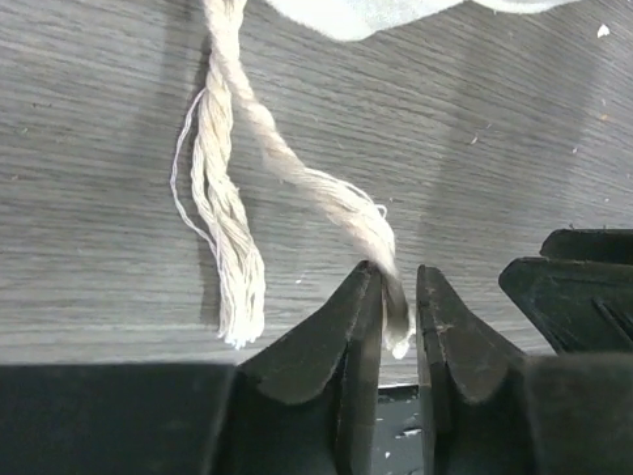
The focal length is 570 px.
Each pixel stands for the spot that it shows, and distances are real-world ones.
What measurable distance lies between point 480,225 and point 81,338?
6.67 inches

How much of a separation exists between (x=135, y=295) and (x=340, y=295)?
0.289ft

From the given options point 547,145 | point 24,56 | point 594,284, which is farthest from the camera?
point 547,145

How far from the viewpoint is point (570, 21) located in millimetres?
256

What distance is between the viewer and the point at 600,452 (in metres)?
0.03

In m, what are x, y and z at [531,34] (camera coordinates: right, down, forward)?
(0.099, -0.094, 0.245)

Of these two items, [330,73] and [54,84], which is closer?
[54,84]

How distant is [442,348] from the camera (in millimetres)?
90

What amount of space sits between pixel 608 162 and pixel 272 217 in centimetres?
21.0

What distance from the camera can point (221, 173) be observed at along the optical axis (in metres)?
0.19

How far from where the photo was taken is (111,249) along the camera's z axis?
0.18 meters

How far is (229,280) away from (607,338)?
12.9 cm

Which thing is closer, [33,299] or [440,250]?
[33,299]

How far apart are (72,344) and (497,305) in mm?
192

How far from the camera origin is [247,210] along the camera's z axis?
0.20m

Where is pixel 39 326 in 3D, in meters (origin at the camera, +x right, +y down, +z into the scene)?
(-0.078, 0.025, 0.176)

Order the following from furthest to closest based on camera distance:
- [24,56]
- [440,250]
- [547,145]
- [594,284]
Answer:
[547,145] → [440,250] → [594,284] → [24,56]

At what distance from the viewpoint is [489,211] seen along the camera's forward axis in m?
0.26

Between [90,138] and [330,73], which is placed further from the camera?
[330,73]

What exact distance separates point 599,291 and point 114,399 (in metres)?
0.17

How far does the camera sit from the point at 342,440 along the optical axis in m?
0.09

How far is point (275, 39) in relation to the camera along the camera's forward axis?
0.19m

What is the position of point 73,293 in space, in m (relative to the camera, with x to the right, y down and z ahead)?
(-0.070, 0.016, 0.178)
